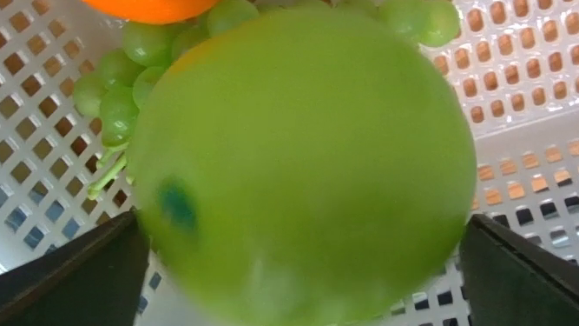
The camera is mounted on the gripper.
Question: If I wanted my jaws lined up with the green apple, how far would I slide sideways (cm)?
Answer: 0.1cm right

